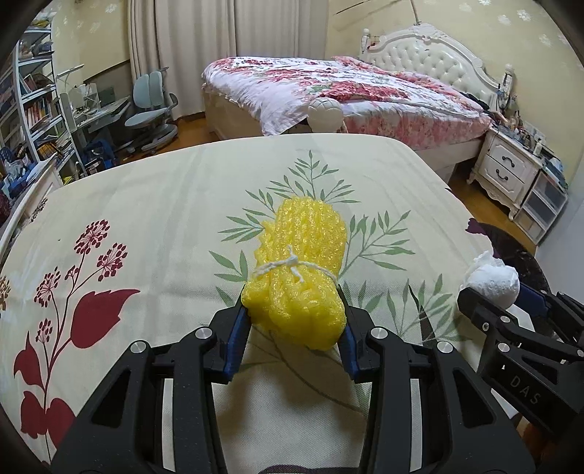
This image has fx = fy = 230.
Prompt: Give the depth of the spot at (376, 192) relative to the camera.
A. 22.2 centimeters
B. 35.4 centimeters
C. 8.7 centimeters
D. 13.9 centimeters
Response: A.

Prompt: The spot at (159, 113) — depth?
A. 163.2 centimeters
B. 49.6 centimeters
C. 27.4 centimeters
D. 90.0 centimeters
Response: A.

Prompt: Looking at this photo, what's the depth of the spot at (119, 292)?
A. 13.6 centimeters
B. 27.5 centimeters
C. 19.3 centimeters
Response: A.

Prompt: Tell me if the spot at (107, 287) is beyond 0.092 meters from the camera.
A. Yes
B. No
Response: A.

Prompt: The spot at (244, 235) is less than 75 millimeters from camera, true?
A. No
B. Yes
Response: A.

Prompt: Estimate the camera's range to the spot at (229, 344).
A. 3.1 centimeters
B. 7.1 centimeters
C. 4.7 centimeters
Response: B.

